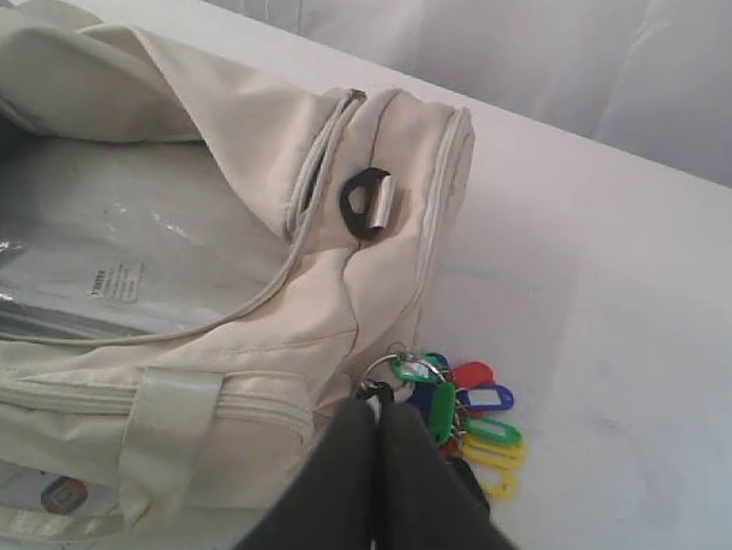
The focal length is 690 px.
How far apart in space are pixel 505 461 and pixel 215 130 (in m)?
0.311

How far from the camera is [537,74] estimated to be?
0.814 metres

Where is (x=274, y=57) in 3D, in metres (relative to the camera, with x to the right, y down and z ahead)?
(-0.104, -0.249, 0.799)

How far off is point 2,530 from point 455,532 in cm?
46.0

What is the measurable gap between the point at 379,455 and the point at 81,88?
492mm

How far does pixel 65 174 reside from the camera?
1.744 ft

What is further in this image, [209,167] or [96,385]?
[209,167]

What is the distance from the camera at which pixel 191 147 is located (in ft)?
1.873

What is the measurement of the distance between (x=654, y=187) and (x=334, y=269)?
46.7 cm

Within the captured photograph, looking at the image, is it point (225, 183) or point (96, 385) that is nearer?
point (96, 385)

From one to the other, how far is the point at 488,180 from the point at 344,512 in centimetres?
64.7

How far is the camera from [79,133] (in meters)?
0.541

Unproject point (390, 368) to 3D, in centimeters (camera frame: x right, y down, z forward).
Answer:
(1.8, 6.9, 51.3)

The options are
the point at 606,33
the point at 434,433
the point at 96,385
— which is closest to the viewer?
the point at 96,385

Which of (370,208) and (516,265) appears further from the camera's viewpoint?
(516,265)

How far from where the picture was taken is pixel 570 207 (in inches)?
27.25

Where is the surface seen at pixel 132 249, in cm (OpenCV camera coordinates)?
(-16.5, -1.8, 49.7)

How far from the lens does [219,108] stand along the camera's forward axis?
1.558ft

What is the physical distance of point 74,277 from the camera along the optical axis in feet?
1.532

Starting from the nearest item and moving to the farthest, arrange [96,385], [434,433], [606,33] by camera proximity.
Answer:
[96,385]
[434,433]
[606,33]

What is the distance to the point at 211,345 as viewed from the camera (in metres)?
0.375

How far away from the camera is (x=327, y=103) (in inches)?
18.25

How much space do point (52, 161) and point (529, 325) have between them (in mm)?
402
